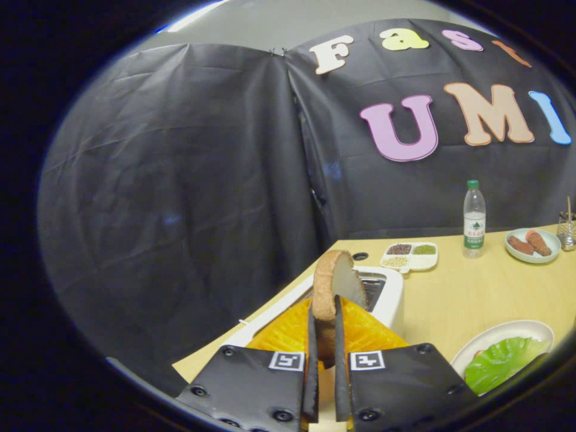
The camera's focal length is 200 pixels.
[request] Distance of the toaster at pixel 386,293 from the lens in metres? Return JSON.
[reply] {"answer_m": 0.160}
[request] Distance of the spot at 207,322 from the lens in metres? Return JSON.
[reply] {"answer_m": 0.532}
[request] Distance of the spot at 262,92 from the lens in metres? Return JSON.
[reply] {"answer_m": 0.773}
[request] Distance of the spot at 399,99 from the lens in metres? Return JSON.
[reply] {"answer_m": 0.602}
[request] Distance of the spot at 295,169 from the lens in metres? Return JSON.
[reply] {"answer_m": 0.850}
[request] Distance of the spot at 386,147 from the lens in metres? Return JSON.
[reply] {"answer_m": 0.733}
